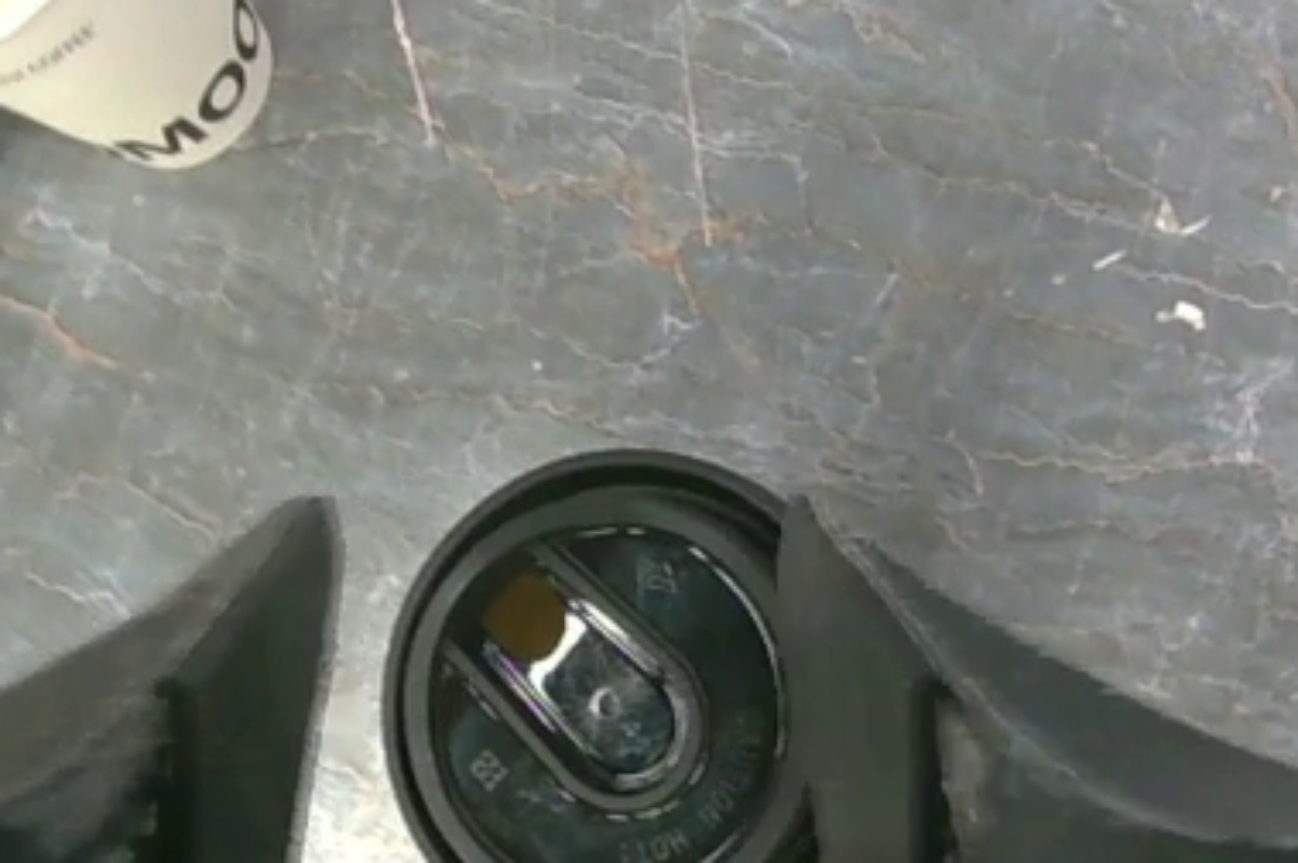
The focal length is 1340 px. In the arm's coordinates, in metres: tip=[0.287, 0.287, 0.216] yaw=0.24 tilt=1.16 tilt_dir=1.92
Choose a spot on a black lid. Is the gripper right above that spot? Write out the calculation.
Black lid: pixel (587, 700)
Spot straight below the gripper: (686, 599)
Error right in the picture ≈ -0.017 m
Error up in the picture ≈ -0.015 m
Picture right, in the arm's axes = (cos(yaw), sin(yaw)) = (cos(0.24), sin(0.24)) = (0.971, 0.238)
Picture up, in the arm's axes = (-sin(yaw), cos(yaw)) = (-0.238, 0.971)
Move = error right * picture right + error up * picture up = -0.017 * (0.971, 0.238) + (-0.015) * (-0.238, 0.971) = (-0.013, -0.019) m
New position = tip + move = (0.287, 0.287) + (-0.013, -0.019) = (0.274, 0.268) m
Length of the move = sqrt((-0.013)^2 + (-0.019)^2) = 0.023 m
Lined up (within 0.02 m)? 0.023 >= 0.02, so no
